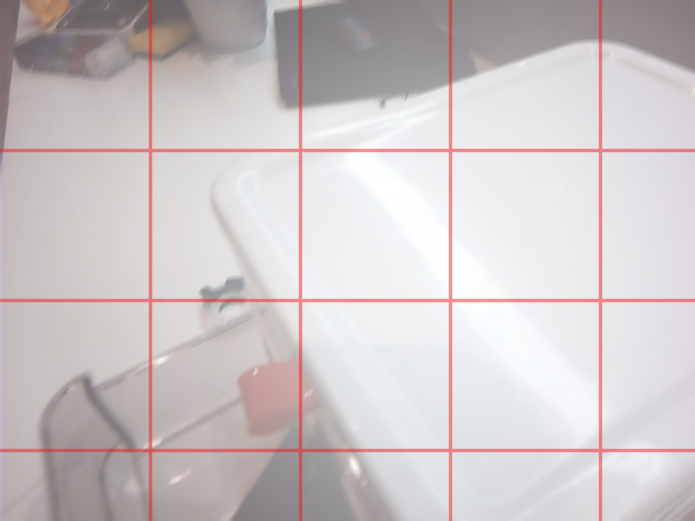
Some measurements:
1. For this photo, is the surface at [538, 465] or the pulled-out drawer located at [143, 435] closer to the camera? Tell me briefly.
The nearer one is the surface at [538, 465].
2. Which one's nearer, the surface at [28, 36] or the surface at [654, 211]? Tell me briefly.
The surface at [654, 211], I think.
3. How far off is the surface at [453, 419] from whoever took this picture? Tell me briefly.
Approximately 9.3 cm.
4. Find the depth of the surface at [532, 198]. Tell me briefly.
13.5 cm from the camera.
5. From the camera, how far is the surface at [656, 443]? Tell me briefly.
It's roughly 8.8 cm from the lens.
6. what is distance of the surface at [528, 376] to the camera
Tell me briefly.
Looks like 9.9 cm.
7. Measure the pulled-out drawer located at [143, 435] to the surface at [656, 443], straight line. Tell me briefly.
Looks like 34.1 cm.
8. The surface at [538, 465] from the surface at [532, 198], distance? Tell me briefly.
7.3 cm or so.
